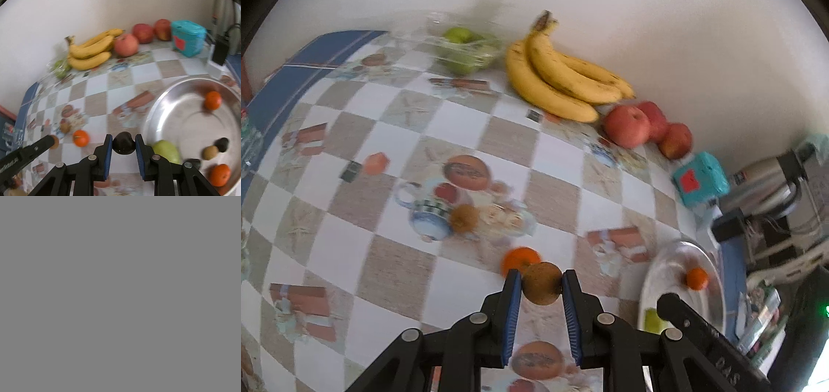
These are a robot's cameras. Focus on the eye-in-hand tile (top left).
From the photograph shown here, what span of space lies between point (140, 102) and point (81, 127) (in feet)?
0.48

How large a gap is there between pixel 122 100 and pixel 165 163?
0.577 feet

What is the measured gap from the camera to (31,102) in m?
0.43

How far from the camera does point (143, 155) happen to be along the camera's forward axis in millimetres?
76

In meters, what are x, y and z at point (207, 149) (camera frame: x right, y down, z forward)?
(0.141, 0.078, 0.116)

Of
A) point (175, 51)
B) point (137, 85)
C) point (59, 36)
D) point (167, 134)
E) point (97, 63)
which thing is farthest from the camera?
point (59, 36)

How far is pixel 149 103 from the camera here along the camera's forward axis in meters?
0.21

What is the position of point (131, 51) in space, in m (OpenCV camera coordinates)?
(0.029, -0.131, 0.280)

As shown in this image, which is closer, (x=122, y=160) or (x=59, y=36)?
(x=122, y=160)

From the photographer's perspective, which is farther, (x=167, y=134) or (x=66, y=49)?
(x=66, y=49)

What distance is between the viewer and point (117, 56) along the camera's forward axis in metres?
0.33

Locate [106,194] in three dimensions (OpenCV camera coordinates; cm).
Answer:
(-2.8, 17.8, 13.8)

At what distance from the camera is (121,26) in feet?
1.13

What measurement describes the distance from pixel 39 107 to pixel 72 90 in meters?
0.20

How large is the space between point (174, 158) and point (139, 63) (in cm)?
23.5

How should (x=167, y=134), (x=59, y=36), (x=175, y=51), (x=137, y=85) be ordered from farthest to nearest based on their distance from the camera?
(x=59, y=36), (x=175, y=51), (x=137, y=85), (x=167, y=134)

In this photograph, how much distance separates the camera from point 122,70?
28.0cm

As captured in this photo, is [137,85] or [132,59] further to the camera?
[132,59]

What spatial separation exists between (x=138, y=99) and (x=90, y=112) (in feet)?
0.38

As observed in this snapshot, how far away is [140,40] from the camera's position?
0.30m

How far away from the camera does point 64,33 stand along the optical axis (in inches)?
13.57

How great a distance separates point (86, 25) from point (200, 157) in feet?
1.68

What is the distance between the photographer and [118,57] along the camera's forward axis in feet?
1.06
